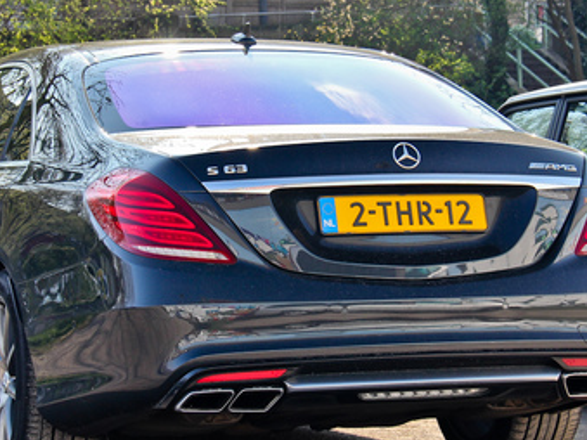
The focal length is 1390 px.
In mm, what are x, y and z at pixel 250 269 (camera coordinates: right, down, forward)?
(-131, 149, 4189)

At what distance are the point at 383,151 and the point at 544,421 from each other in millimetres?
1618

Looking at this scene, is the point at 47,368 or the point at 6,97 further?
the point at 6,97

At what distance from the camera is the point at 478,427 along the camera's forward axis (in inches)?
222

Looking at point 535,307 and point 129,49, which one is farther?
point 129,49

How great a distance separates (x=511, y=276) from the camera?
4.44 metres

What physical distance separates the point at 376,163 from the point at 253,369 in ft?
2.49

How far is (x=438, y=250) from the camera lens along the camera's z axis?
14.4 feet

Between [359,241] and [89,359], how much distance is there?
92 cm

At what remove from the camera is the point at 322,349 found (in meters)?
4.19

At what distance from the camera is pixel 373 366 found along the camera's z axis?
426cm

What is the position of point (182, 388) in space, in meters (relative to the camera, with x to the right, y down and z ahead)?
(-0.33, 0.51, 4.16)

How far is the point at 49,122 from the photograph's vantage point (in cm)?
501

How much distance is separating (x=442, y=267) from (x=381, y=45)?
74.5ft

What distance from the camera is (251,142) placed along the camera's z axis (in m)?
4.39

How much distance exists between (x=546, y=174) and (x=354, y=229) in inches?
28.9

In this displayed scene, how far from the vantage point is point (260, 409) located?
4.23 m

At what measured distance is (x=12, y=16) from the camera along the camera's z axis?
18.3 m

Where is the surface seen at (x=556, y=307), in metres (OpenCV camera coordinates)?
(0.84, 0.28, 4.47)

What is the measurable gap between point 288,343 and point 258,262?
0.85 feet

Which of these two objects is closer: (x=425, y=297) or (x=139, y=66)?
(x=425, y=297)
